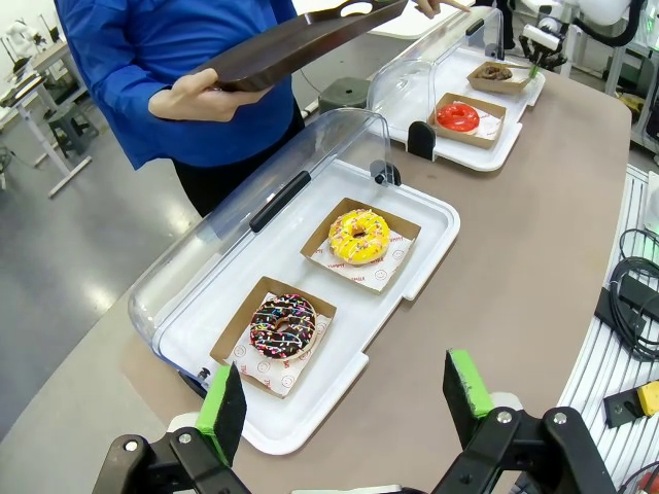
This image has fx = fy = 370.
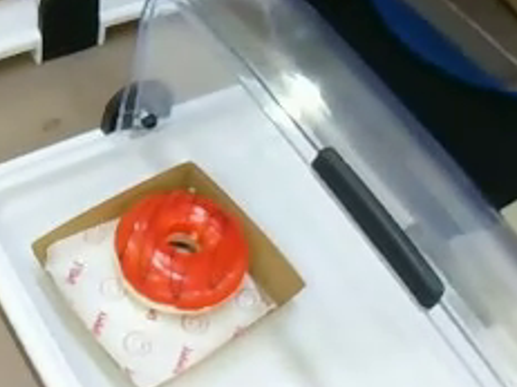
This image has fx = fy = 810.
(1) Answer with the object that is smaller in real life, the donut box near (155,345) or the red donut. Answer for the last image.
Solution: the red donut
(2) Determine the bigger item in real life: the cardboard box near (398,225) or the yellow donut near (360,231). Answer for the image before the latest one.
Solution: the cardboard box
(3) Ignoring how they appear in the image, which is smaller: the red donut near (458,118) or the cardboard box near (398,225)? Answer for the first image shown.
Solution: the red donut
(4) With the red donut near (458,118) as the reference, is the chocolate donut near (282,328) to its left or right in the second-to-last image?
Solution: left
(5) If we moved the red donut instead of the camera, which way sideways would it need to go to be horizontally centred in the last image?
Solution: right
